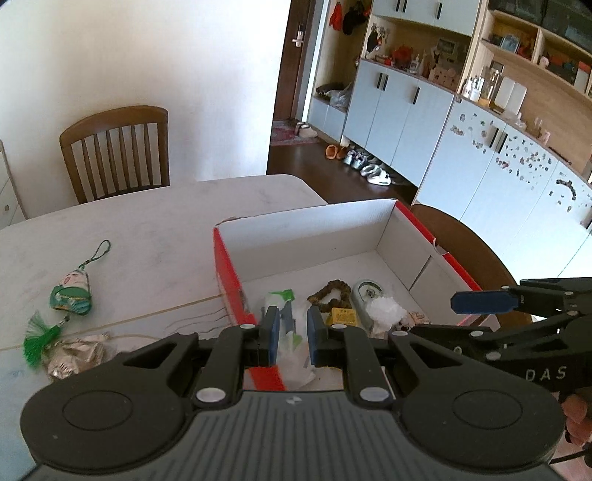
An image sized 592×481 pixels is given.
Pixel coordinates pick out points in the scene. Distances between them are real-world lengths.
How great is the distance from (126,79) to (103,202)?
2.320 ft

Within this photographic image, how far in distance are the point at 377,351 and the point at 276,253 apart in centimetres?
29.8

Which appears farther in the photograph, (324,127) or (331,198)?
(324,127)

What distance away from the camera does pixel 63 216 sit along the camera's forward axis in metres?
0.419

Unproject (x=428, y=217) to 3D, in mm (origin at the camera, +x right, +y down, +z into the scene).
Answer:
(318, -56, 616)

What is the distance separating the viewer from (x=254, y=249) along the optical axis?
0.359 m

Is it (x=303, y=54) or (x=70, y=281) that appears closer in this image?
(x=70, y=281)

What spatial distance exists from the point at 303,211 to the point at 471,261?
1.439 feet

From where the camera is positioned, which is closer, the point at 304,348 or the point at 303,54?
the point at 304,348

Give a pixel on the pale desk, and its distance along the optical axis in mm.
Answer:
(155, 222), 454 mm

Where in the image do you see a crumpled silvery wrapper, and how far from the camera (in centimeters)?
(79,356), 22.2 centimeters

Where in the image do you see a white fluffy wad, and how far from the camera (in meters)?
[385,313], 0.336 meters

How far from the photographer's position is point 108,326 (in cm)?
29.5

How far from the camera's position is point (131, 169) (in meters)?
1.014

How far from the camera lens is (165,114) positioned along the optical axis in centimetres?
91.1

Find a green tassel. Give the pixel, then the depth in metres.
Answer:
[71,292], 0.274 metres

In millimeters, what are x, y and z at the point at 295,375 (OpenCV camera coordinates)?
(0, 141, 270)

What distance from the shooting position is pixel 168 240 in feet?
1.411

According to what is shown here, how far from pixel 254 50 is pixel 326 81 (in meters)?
2.086

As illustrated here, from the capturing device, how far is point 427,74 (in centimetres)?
185.9

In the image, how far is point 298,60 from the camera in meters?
2.638
